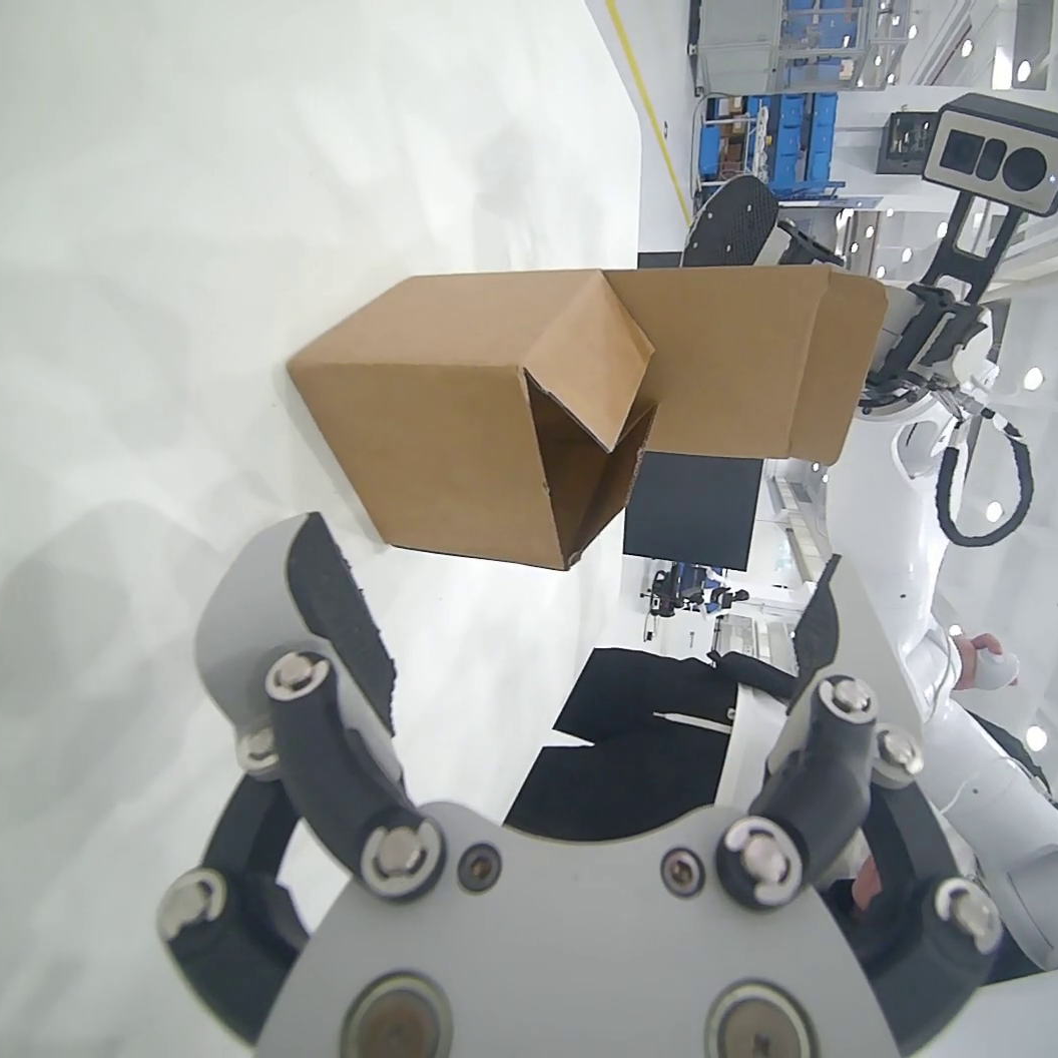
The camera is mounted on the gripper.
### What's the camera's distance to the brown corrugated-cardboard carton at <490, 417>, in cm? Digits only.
13.6

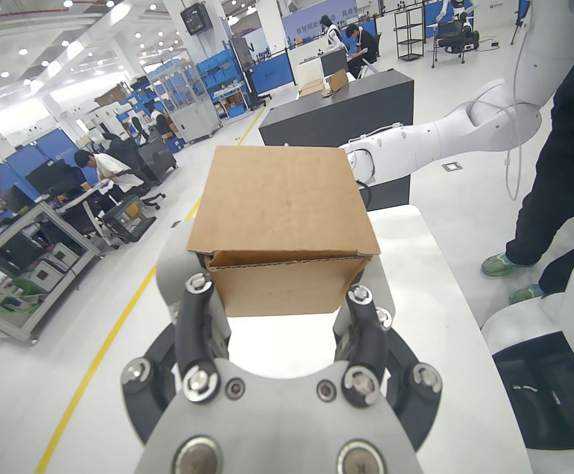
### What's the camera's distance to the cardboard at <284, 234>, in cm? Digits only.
9.6

